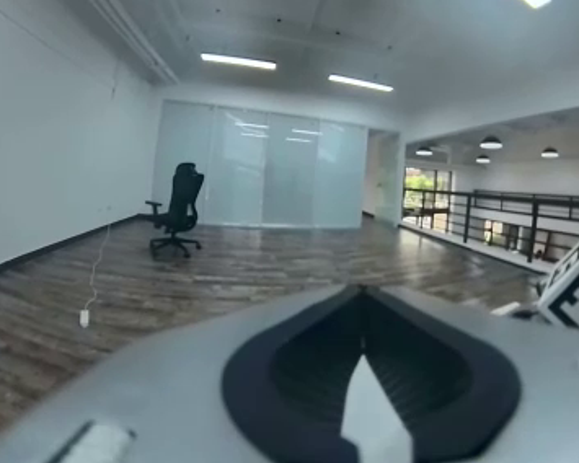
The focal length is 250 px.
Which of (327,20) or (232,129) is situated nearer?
(327,20)

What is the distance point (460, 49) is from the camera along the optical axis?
2726 mm

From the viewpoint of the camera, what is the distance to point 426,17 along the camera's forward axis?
7.463 ft

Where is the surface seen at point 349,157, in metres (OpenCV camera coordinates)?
(1.237, -1.546, 4.914)

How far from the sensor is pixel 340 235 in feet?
14.862

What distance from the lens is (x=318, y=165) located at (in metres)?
4.874

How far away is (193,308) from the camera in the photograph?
1.988 m

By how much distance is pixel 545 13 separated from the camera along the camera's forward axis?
1.179 metres

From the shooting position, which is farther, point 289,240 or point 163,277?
point 289,240

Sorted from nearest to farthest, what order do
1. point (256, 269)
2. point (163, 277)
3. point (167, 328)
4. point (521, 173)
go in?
1. point (167, 328)
2. point (163, 277)
3. point (256, 269)
4. point (521, 173)

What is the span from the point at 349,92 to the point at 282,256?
3.759m

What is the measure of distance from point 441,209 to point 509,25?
12.036 feet

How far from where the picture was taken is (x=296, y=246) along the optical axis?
149.53 inches

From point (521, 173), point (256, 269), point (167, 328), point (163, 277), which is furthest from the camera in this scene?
point (521, 173)

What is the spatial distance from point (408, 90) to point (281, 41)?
3066 mm

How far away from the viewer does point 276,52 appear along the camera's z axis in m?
4.076

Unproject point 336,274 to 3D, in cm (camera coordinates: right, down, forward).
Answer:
(51.3, 49.5, 278.9)

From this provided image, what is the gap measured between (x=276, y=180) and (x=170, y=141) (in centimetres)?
218.4

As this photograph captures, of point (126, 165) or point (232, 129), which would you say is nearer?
point (126, 165)

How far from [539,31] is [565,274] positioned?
12.950ft

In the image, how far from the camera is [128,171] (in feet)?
13.021

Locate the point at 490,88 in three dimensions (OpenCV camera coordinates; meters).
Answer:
(2.962, -2.063, 2.482)

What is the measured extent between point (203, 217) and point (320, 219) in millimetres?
2280
